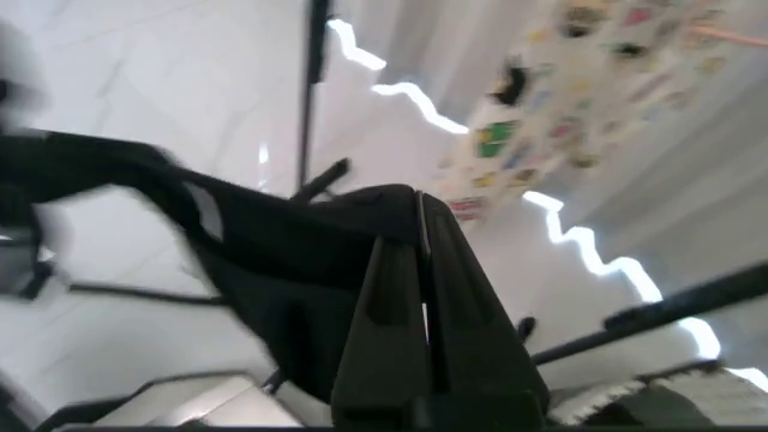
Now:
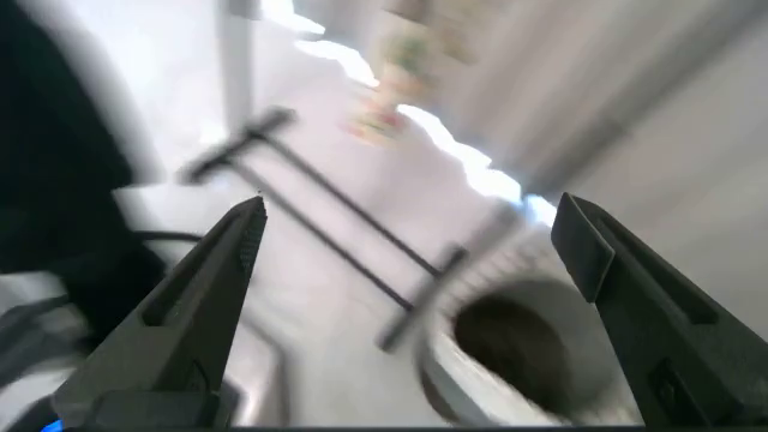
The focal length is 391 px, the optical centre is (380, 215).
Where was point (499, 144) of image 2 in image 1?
[582, 206]
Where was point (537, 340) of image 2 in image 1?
out of view
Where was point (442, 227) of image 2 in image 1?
[517, 298]
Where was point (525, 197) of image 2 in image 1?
[608, 263]
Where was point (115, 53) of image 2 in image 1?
[184, 104]
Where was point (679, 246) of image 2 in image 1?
out of view
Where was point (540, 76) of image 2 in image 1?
[641, 139]
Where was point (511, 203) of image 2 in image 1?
[593, 270]
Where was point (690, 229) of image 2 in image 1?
out of view
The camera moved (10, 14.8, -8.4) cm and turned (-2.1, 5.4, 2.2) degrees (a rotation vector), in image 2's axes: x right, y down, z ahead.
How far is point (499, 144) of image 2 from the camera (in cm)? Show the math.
Match in image 1: (582, 206)
Lens distortion: small
Corrected for the turn = (582, 206) rotated by (2.1, -5.4, -2.2) degrees = (537, 186)
Parallax in y = 186 - 144 = 42 px
Pixels from centre = 186 - 215 = -29 px
Depth = (focal length * move down - pixels from centre * move ahead) / parallax = (391 * 14.8 - (-29) * (-8.4)) / 42 = (5786.8 - 243.6) / 42 = 5543.2 / 42 = 132.0 cm
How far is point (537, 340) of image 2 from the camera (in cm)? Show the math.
Match in image 1: out of view, so can't triangulate
Depth ~ 103.2 cm
